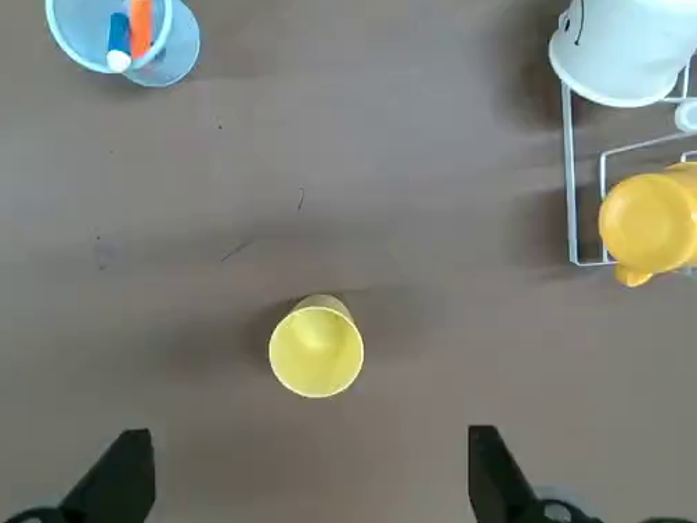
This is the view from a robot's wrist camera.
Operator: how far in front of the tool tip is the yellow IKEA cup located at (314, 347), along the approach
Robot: The yellow IKEA cup located at (314, 347): 0.316 meters.
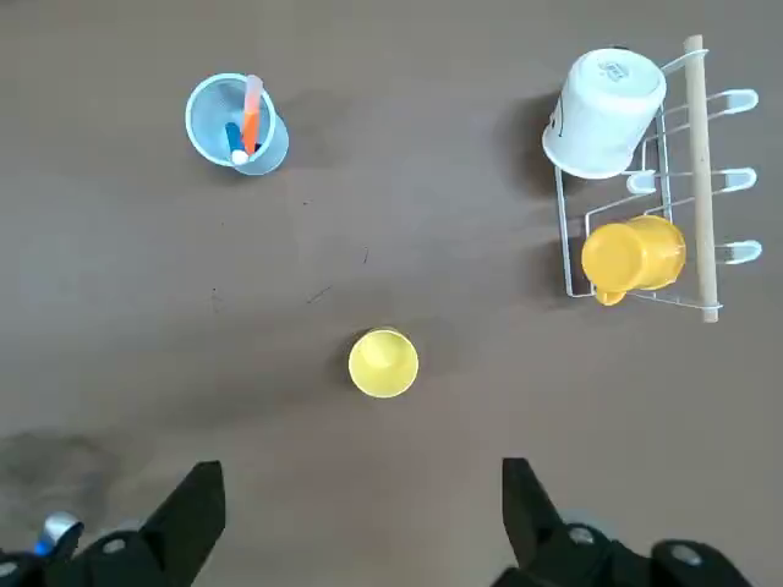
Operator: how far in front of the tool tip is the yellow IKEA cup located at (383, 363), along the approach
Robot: The yellow IKEA cup located at (383, 363): 0.407 meters.
